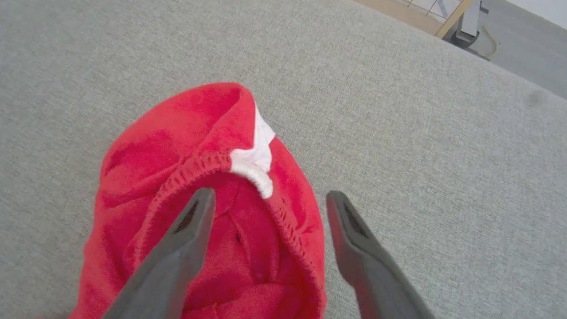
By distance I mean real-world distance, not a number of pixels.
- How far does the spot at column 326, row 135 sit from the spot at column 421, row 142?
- 71 mm
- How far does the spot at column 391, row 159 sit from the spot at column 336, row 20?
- 135 mm
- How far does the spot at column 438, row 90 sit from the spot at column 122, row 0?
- 267 mm
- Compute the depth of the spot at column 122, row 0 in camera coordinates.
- 224 mm
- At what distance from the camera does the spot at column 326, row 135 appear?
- 202 mm
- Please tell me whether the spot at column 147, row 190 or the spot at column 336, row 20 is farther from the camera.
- the spot at column 336, row 20
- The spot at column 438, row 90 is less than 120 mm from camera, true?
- no
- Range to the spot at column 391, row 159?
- 204 mm
